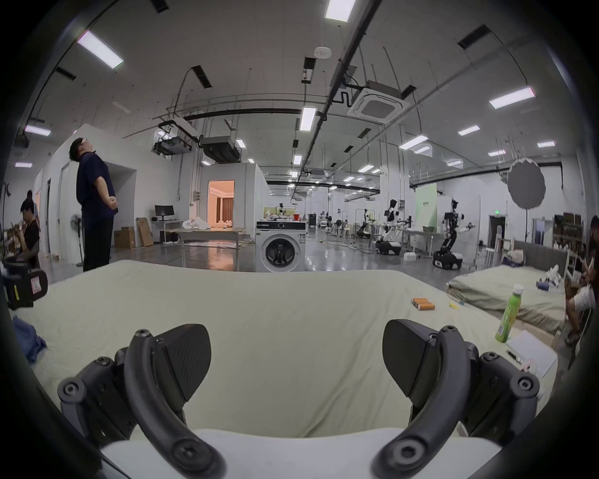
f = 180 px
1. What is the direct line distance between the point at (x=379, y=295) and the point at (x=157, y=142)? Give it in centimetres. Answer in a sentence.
The point at (x=157, y=142) lies at a distance from the point at (x=379, y=295) of about 726.6 centimetres.
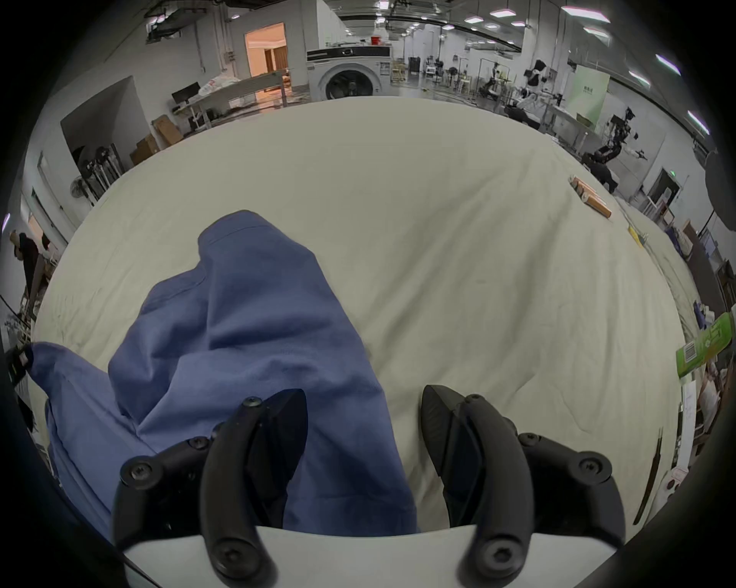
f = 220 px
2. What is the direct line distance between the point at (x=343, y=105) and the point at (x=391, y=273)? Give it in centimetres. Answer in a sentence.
The point at (x=391, y=273) lies at a distance from the point at (x=343, y=105) of about 55.1 centimetres.
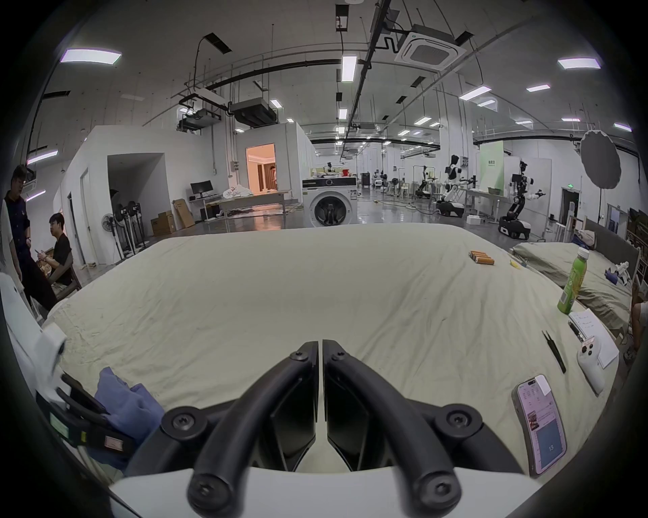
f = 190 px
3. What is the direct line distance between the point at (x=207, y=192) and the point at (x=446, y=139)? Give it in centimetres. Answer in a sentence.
The point at (x=446, y=139) lies at a distance from the point at (x=207, y=192) of about 839.2 centimetres.
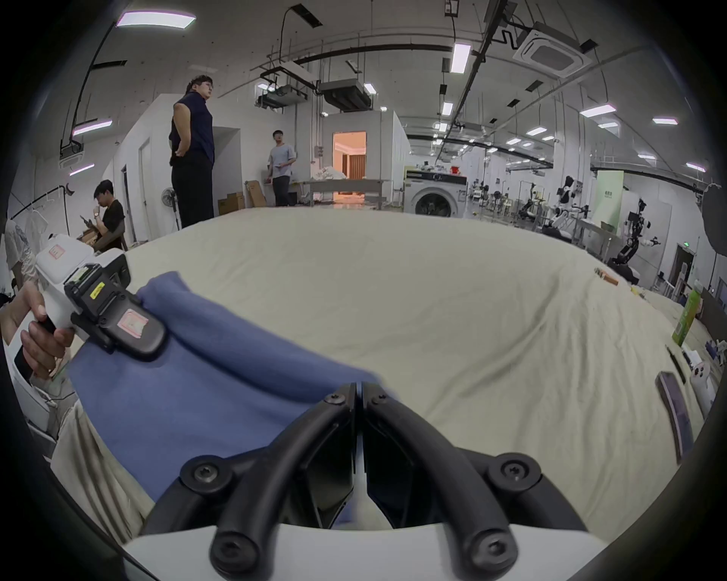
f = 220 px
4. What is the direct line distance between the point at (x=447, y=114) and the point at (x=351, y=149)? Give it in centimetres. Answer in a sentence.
The point at (x=351, y=149) lies at a distance from the point at (x=447, y=114) of about 370.2 centimetres.
